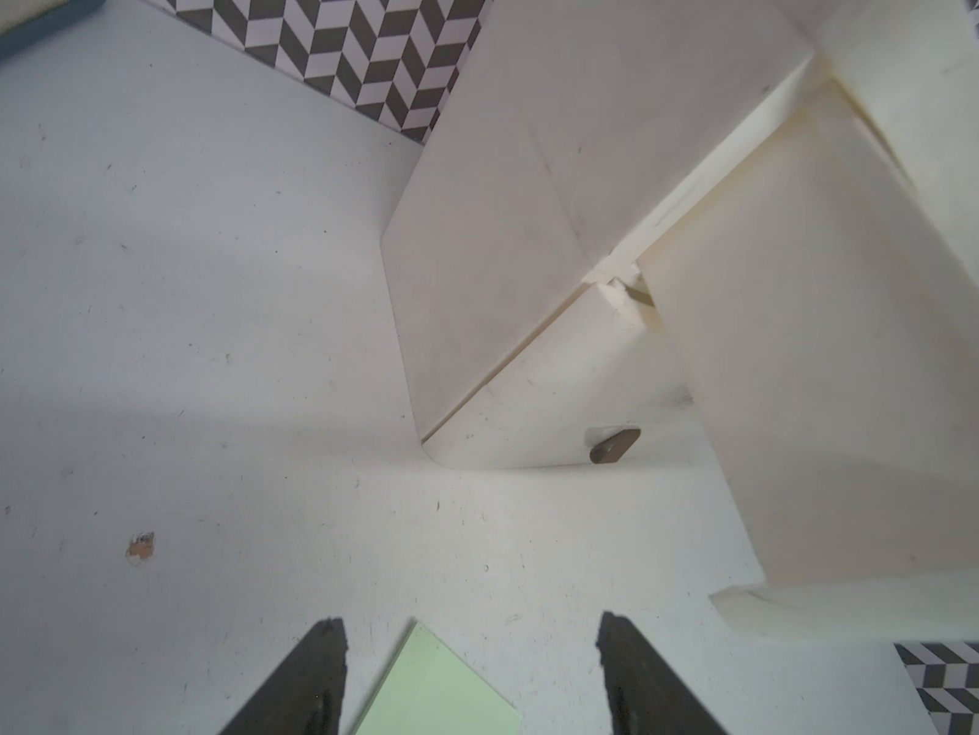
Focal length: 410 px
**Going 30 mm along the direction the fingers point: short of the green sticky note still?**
Yep

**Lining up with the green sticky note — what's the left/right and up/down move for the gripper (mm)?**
9 mm left, then 137 mm down

